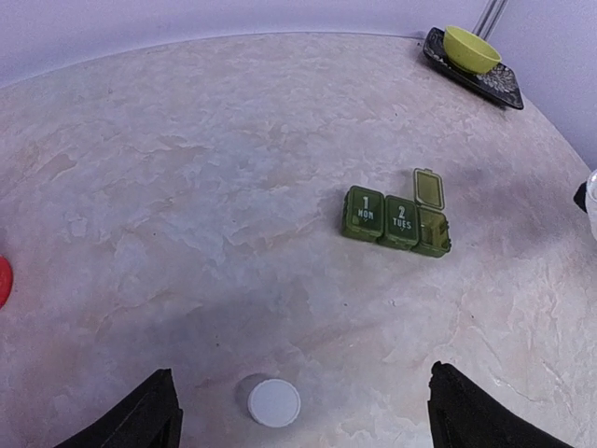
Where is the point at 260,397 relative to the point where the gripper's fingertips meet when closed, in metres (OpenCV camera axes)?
(-0.023, 0.047, 0.074)

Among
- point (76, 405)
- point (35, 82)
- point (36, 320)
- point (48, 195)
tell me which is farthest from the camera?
point (35, 82)

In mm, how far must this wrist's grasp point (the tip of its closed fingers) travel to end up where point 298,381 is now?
105

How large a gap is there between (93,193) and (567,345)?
453 mm

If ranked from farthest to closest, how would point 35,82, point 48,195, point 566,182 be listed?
1. point 566,182
2. point 35,82
3. point 48,195

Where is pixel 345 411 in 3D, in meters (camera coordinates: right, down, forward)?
(0.029, 0.116, 0.182)

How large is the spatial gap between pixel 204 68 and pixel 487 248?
36.4 cm

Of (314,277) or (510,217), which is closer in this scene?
(314,277)

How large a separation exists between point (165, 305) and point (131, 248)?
0.051 m

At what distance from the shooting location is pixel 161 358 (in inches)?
7.05

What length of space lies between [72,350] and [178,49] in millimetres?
372

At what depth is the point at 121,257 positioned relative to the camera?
0.210 metres

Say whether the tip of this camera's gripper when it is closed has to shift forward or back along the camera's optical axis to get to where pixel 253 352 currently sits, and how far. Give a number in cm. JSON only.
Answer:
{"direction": "forward", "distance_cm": 9.9}

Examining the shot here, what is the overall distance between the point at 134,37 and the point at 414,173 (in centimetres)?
41.2

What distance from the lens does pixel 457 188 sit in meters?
0.315

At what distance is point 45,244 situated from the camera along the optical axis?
0.200 m

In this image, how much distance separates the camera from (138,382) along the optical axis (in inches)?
6.61

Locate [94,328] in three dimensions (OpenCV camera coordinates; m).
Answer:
(-0.133, 0.067, 0.179)

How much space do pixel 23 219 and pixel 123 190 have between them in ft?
0.312

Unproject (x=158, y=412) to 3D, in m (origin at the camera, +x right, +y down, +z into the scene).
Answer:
(-0.041, 0.054, 0.078)

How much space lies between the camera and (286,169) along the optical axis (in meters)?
0.282

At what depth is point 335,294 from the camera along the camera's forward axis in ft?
0.741

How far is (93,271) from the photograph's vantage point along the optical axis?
0.653 feet

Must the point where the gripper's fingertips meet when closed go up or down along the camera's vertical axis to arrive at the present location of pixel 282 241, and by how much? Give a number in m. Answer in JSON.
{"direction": "up", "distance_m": 0.038}

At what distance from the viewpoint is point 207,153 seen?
276 mm
